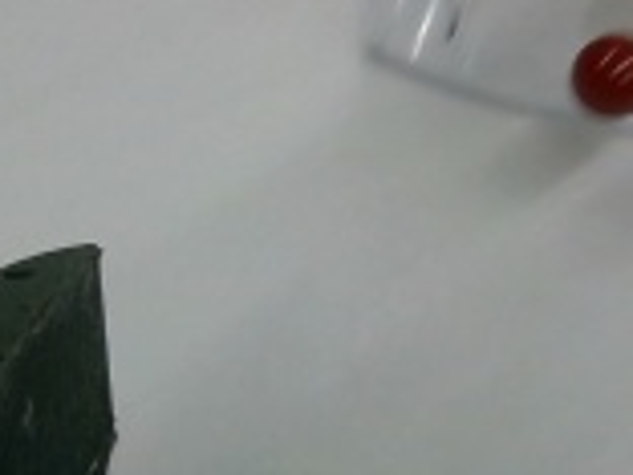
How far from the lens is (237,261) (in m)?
0.198

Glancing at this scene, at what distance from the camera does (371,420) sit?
17.5cm

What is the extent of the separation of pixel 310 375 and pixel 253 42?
0.100 metres

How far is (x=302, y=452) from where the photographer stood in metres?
0.172

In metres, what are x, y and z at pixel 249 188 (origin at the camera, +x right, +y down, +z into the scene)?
(-0.016, -0.011, 0.211)

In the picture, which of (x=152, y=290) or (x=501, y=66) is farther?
(x=501, y=66)

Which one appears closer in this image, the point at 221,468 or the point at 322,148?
the point at 221,468

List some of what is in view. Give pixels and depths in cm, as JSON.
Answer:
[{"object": "small red knob", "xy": [614, 71], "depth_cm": 18.3}]

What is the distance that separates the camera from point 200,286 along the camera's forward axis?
0.195 meters

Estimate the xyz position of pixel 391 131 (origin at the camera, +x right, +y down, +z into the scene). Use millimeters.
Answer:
(18, -25, 220)

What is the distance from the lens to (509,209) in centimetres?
20.6

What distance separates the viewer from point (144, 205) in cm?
20.9

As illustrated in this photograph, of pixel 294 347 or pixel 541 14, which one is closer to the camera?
pixel 294 347

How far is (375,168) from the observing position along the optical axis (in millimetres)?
214

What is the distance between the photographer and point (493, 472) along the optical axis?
0.552 ft

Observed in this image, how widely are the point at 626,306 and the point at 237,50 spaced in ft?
0.390

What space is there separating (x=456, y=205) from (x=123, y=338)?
0.268ft

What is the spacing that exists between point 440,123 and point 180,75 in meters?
0.068
